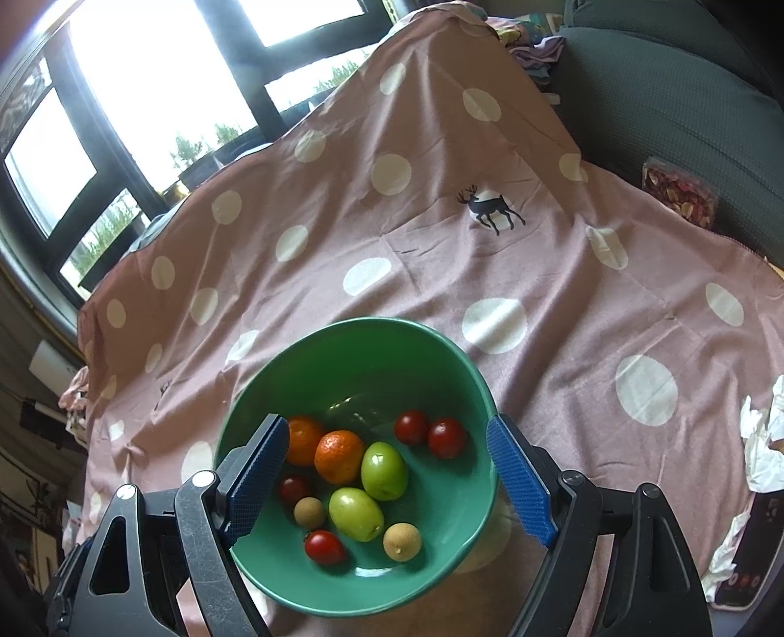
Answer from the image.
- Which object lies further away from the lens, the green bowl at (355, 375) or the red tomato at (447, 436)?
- The green bowl sits farther back.
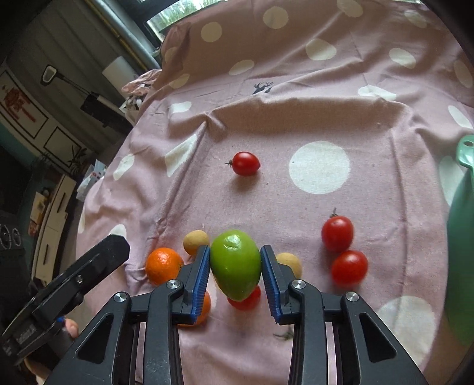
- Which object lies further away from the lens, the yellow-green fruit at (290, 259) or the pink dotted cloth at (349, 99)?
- The pink dotted cloth sits farther back.
